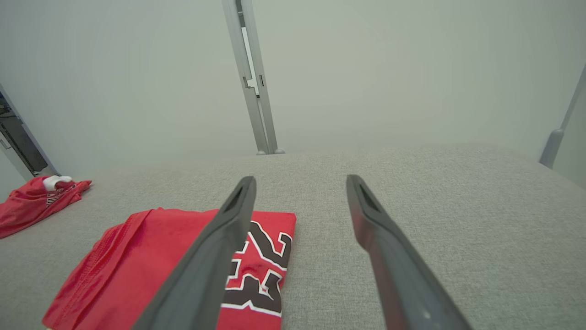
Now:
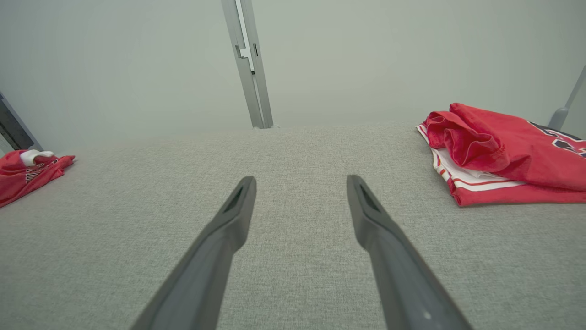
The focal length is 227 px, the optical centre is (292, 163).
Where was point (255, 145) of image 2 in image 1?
[261, 172]
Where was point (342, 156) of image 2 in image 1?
[342, 183]
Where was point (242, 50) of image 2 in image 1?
[249, 81]
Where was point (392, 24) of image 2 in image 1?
[388, 56]
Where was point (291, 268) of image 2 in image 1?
[294, 290]
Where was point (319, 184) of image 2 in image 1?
[320, 210]
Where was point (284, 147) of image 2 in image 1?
[287, 173]
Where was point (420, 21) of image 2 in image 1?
[414, 53]
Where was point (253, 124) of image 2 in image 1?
[259, 148]
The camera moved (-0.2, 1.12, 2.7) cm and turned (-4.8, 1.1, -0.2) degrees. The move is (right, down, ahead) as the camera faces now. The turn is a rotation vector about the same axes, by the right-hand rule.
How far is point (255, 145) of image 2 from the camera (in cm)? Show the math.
Match in image 1: (261, 172)
Lens distortion: small
Without the rotation = (261, 172) rotated by (4.8, -1.1, 0.2) degrees = (257, 153)
Shift in y = 153 - 145 = 8 px, too small to triangulate
Estimated depth ≈ 40.1 cm
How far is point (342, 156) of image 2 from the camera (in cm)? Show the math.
Match in image 1: (342, 183)
Lens distortion: small
Without the rotation = (342, 183) rotated by (4.8, -1.1, 0.2) degrees = (337, 164)
Shift in y = 164 - 156 = 8 px, too small to triangulate
Estimated depth ≈ 33.4 cm
